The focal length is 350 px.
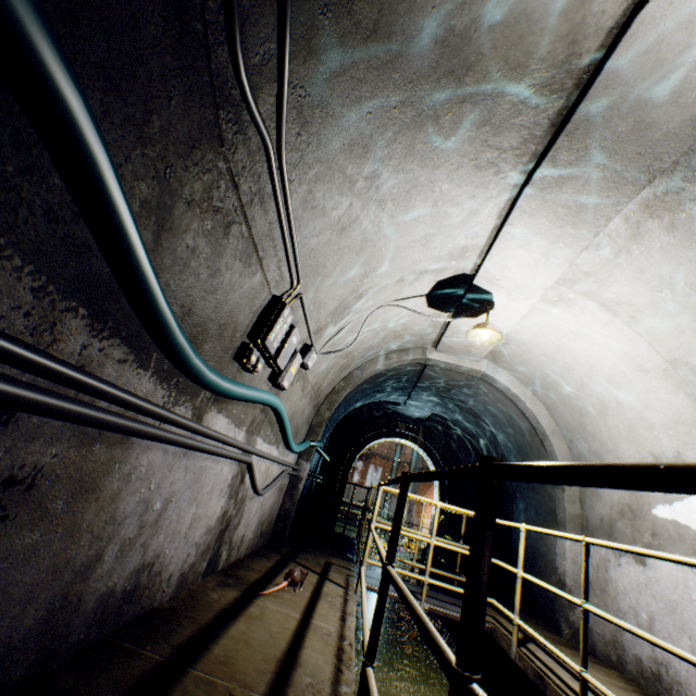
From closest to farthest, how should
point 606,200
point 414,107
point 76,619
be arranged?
point 76,619, point 414,107, point 606,200

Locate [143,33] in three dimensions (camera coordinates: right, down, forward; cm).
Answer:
(-54, -83, 92)

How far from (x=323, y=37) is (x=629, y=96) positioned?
2.00m

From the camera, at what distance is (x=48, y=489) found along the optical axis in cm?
124

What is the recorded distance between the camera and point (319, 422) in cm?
603

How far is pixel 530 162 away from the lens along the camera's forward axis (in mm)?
2859

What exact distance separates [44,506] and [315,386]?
4.09 m

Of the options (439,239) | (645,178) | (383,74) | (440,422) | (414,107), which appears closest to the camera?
(383,74)

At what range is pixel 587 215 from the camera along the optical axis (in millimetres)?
3039

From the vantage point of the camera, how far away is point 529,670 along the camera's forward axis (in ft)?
11.3

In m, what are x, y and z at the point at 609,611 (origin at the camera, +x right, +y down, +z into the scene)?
(3.32, 3.35, 4.42)

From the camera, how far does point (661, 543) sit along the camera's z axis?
3.90 metres

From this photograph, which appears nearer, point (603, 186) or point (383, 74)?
point (383, 74)

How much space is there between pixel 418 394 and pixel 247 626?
713 cm

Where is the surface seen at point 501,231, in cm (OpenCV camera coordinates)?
(153, -116, 345)

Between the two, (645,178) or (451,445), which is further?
(451,445)

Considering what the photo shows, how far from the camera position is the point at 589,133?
2.45 meters

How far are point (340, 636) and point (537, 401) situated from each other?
16.1ft

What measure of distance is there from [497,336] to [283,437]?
2.97 meters

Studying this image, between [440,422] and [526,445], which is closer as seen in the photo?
[526,445]

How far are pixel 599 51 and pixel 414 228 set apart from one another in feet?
5.60

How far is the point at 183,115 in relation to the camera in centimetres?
121

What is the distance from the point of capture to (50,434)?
118 cm
